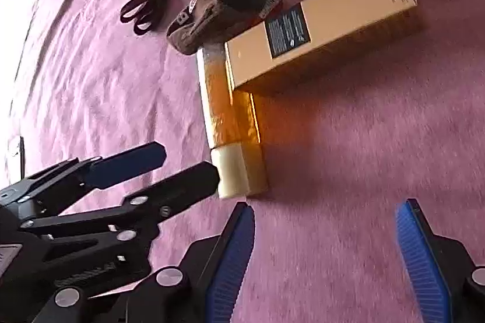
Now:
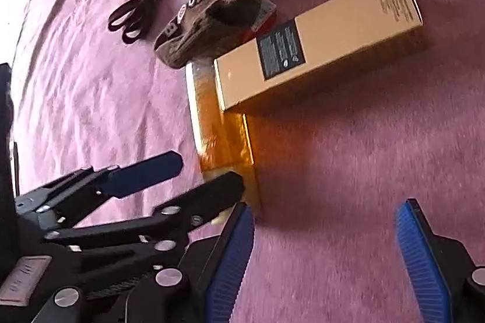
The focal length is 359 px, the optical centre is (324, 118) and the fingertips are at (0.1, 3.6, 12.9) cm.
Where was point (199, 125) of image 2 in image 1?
[209, 106]
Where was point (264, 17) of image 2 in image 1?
[272, 5]
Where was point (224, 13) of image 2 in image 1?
[234, 0]
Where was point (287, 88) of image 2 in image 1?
[293, 67]
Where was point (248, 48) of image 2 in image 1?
[257, 30]
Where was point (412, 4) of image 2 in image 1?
out of view
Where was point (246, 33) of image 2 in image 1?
[255, 19]
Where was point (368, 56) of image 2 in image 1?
[368, 37]
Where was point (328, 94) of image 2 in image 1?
[330, 74]
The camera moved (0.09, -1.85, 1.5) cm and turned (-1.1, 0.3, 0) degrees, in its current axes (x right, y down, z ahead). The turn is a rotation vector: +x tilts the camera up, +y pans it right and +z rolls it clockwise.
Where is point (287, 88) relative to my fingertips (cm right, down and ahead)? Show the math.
Match in image 1: (293, 67)
Lens distortion: small
Corrected for the turn = (293, 67) rotated by (1.1, -0.3, 0) degrees = (291, 60)
Disparity in y = 60 − 88 = -28 px
Pixels from centre = 60 − 118 = -58 px
Depth = (focal length × move down − pixels from centre × move ahead) ÷ disparity = (359 × (-1.85) − (-58) × 1.5) ÷ (-28) = (-664.15 − (-87)) ÷ (-28) = -577.15 ÷ (-28) = 20.6 cm
Right of the camera = (x − centre x) × depth ÷ focal length = (287 − 324) × 20.6 ÷ 359 = -2.1 cm
Down from the camera = (y − centre y) × depth ÷ focal length = (88 − 118) × 20.6 ÷ 359 = -1.7 cm
Offset = (right, down, depth) − fingertips = (-2.1, -1.7, 20.6) − (0.1, 3.6, 12.9) = (-2.2, -5.3, 7.7) cm
Between the fingers? no
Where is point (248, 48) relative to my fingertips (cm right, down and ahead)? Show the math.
Match in image 1: (257, 30)
Lens distortion: small
Corrected for the turn = (257, 30) rotated by (1.1, -0.3, 0) degrees = (255, 23)
Disparity in y = 23 − 48 = -25 px
Pixels from centre = 23 − 118 = -95 px
Depth = (focal length × move down − pixels from centre × move ahead) ÷ disparity = (359 × (-1.85) − (-95) × 1.5) ÷ (-25) = (-664.15 − (-142.5)) ÷ (-25) = -521.65 ÷ (-25) = 20.9 cm
Right of the camera = (x − centre x) × depth ÷ focal length = (248 − 324) × 20.9 ÷ 359 = -4.4 cm
Down from the camera = (y − centre y) × depth ÷ focal length = (48 − 118) × 20.9 ÷ 359 = -4.1 cm
Offset = (right, down, depth) − fingertips = (-4.4, -4.1, 20.9) − (0.1, 3.6, 12.9) = (-4.5, -7.7, 8.0) cm
Between the fingers? no
